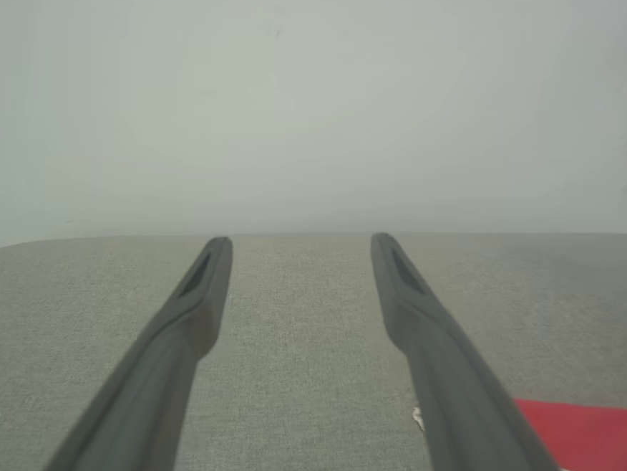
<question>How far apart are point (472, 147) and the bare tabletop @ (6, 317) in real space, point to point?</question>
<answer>70.2 centimeters</answer>
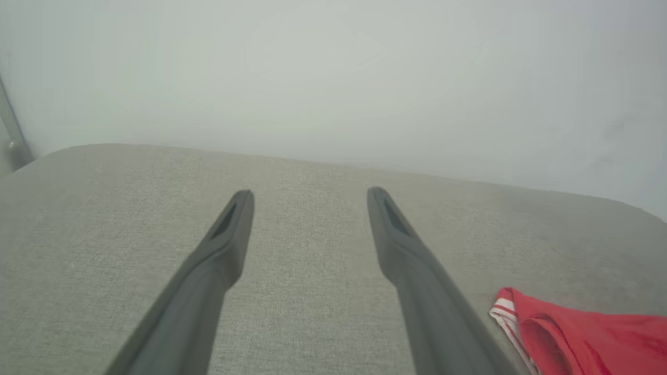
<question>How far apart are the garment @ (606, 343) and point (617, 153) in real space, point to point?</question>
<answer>70.2 centimeters</answer>
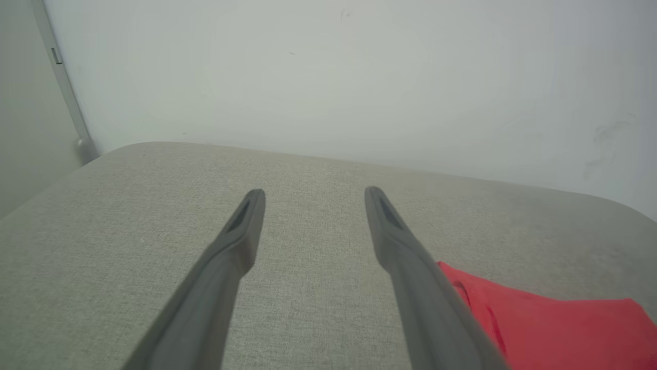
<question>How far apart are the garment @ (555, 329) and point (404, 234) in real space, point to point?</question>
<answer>25.8 centimeters</answer>
